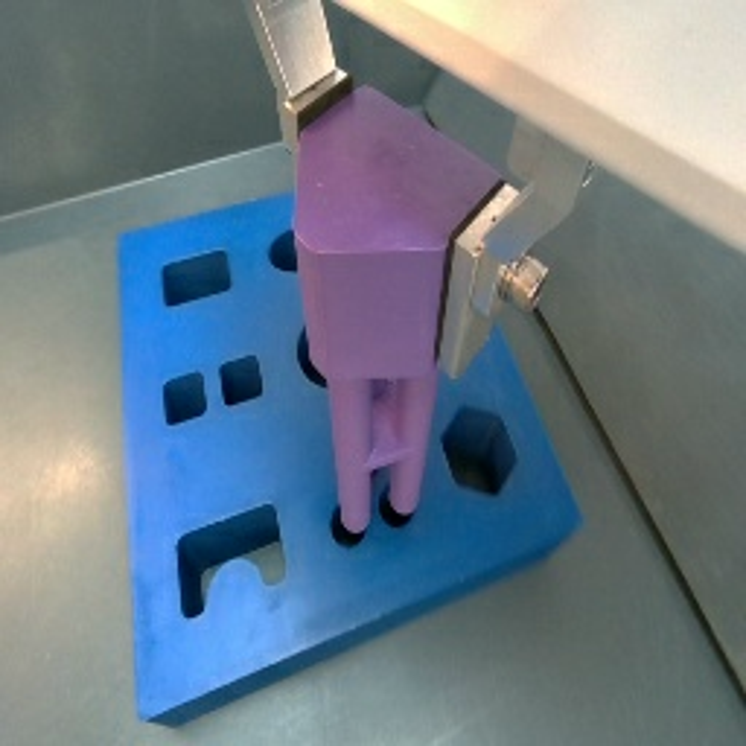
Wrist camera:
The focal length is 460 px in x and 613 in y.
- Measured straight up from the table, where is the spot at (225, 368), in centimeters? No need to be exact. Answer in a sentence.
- Its height is 5 centimeters.
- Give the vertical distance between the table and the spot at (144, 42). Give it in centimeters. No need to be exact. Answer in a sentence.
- Its height is 8 centimeters.
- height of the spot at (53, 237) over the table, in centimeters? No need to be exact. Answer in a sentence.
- It's 0 centimeters up.
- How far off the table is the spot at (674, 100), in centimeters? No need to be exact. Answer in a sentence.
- Its height is 25 centimeters.
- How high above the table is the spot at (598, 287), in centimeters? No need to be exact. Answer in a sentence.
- Its height is 4 centimeters.
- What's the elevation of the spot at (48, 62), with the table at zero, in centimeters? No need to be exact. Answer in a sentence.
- It's 8 centimeters up.
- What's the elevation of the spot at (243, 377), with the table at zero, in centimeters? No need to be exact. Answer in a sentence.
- Its height is 4 centimeters.
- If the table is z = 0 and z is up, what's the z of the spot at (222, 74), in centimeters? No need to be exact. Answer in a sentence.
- It's 6 centimeters up.
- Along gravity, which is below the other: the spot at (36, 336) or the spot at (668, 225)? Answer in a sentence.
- The spot at (36, 336) is lower.
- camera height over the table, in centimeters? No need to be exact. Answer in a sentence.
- The camera is at 28 centimeters.
